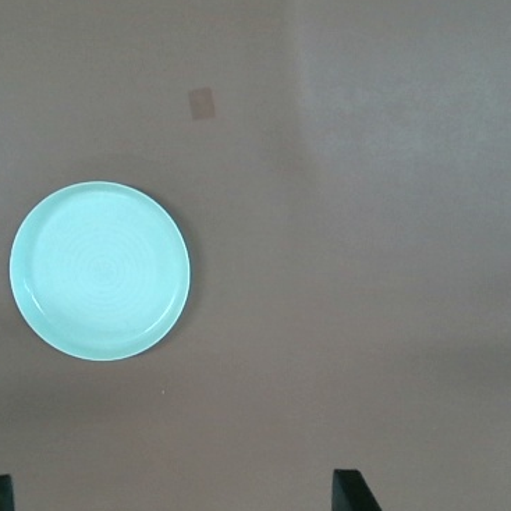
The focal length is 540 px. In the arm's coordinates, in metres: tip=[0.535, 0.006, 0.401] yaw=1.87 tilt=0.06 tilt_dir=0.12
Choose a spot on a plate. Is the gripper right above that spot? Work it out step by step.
Plate: at (98, 256)
Where the gripper would land: (203, 281)
Error right in the picture: about -0.108 m
Error up in the picture: about 0.028 m
Picture right, in the arm's axes = (cos(yaw), sin(yaw)) = (cos(1.87), sin(1.87)) = (-0.295, 0.956)
Picture up, in the arm's axes = (-sin(yaw), cos(yaw)) = (-0.956, -0.295)
Move = error right * picture right + error up * picture up = -0.108 * (-0.295, 0.956) + 0.028 * (-0.956, -0.295) = (0.005, -0.112) m
Target = tip + move = (0.535, 0.006) + (0.005, -0.112) = (0.540, -0.106) m
Distance to move = sqrt(0.005^2 + (-0.112)^2) = 0.112 m
Lined up (within 0.02 m)? 0.112 >= 0.02, so no
